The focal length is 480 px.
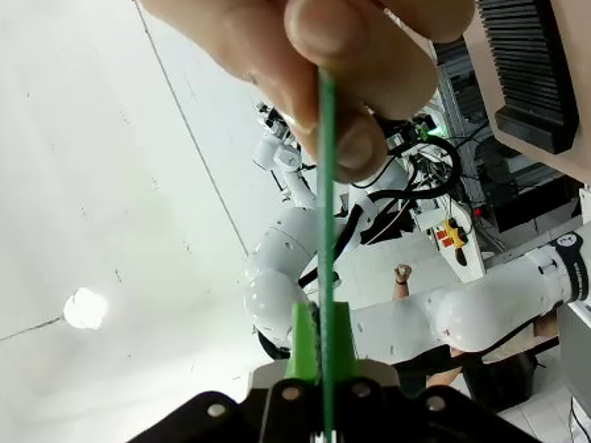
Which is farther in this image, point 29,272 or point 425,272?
point 29,272

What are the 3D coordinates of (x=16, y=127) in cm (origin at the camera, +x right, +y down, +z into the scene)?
(-323.6, -105.3, 476.7)

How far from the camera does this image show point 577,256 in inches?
28.40

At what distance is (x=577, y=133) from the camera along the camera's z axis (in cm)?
54.8

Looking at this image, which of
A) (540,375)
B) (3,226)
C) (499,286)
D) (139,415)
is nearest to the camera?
(499,286)

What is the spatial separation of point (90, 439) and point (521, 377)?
12.698 ft

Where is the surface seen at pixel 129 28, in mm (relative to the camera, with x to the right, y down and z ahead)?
(-1771, -2031, 4544)

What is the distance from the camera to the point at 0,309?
4.874 m

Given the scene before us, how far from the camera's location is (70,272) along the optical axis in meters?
5.551

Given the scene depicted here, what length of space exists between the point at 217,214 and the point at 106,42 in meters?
2.342

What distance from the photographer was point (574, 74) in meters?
0.495

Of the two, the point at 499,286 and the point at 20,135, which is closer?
the point at 499,286

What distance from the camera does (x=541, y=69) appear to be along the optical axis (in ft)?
1.741

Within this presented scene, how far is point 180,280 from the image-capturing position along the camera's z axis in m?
5.797

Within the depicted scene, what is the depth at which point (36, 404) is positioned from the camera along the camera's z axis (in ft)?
16.006

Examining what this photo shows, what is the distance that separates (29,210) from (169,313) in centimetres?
221.2

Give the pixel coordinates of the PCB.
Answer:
(323, 201)

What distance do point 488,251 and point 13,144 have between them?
5.138 metres
